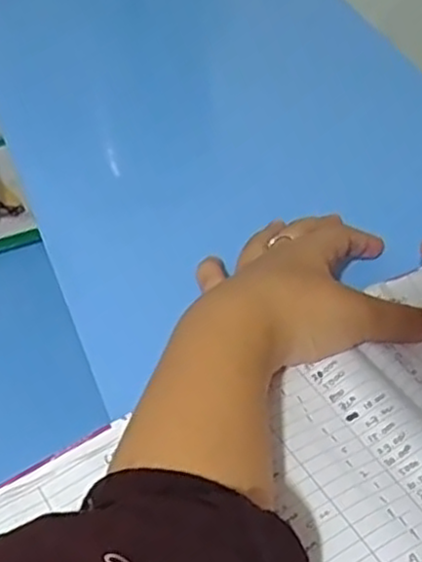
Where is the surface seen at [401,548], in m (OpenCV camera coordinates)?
(0.070, 0.099, 0.252)

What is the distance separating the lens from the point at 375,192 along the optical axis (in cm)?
65.7

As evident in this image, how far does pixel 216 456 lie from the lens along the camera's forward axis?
24.0 centimetres

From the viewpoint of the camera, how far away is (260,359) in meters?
0.28

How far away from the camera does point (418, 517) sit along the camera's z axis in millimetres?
263

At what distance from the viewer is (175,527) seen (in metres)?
0.20

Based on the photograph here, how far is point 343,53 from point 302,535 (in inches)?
19.37

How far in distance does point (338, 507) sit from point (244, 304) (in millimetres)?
89

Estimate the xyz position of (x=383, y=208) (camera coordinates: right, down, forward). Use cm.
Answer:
(15.4, -6.3, 65.6)

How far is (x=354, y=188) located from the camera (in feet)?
2.23

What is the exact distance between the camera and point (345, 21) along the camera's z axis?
650 millimetres

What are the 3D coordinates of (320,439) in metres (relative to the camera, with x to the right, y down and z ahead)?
(0.045, 0.066, 0.297)

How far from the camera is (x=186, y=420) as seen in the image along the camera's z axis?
0.827ft

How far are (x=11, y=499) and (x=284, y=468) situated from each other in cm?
11.4

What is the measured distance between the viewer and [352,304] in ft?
1.05
